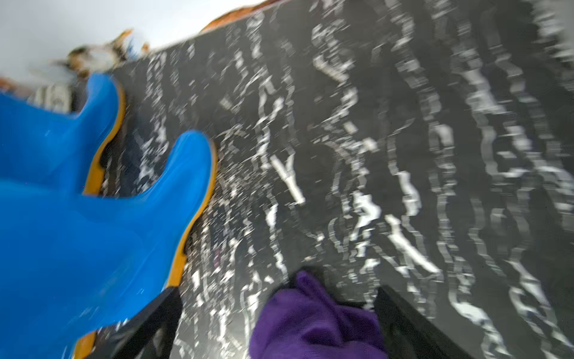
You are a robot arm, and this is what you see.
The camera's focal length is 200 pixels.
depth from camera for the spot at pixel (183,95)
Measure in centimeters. It's about 37.9 centimeters away.
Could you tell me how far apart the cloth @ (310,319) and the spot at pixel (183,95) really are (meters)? I'd say 0.396 meters.
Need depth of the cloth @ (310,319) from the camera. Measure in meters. Roughly 0.219 meters.
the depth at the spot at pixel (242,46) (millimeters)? I'd estimate 366 millimeters.
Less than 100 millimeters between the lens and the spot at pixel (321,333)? No
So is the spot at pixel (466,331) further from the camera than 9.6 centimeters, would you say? Yes
